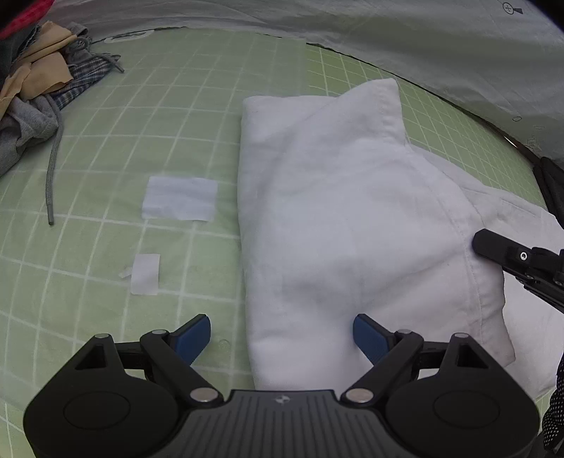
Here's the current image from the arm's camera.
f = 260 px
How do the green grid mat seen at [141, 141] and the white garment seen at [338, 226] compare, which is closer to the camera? white garment
